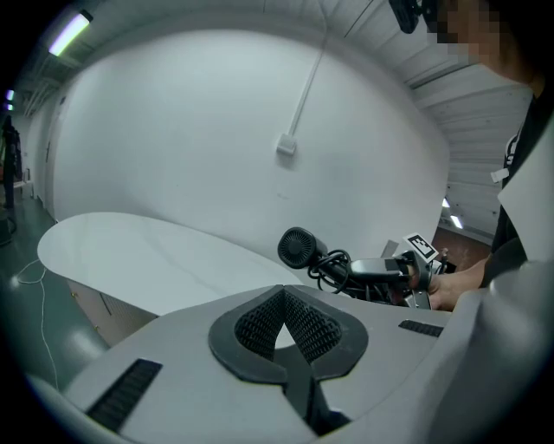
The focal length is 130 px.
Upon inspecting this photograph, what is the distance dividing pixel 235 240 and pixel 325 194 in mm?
589

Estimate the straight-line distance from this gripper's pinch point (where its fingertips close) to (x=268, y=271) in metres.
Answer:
0.492

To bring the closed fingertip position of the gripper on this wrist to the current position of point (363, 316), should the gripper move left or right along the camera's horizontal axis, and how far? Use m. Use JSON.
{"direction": "right", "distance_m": 0.040}

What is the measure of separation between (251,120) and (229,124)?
0.382ft

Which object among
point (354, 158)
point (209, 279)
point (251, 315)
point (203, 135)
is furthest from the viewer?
point (354, 158)

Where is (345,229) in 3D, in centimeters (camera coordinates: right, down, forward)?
(43.5, 5.1, 79.6)

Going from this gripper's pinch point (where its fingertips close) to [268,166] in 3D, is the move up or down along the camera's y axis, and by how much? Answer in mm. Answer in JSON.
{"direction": "up", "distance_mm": 341}

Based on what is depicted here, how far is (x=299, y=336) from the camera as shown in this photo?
0.079 metres

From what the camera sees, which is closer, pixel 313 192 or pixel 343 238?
pixel 313 192

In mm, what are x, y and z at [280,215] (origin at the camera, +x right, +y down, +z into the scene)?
(11, -34, 724)

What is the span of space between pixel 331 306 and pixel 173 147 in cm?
92.2

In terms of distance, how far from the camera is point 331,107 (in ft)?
1.974

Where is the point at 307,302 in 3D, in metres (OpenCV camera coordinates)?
(0.019, 0.054, 0.078)

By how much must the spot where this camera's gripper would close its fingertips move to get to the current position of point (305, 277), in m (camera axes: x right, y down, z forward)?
(0.171, 0.333, 0.733)

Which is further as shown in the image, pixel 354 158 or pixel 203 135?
pixel 354 158

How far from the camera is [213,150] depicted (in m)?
0.599

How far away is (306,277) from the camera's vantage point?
33.23 inches

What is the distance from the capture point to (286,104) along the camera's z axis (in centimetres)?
57.9

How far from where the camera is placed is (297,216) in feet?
2.416

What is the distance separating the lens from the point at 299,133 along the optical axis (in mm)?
627

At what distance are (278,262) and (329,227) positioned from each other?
0.383 m

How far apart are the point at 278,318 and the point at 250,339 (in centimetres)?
3.3

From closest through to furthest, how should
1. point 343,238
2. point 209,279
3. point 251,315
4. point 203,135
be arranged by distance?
1. point 251,315
2. point 209,279
3. point 203,135
4. point 343,238

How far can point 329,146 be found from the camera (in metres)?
0.662

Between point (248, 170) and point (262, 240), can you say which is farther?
point (262, 240)

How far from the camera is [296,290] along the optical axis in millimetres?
96

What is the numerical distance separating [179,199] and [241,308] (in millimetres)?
801
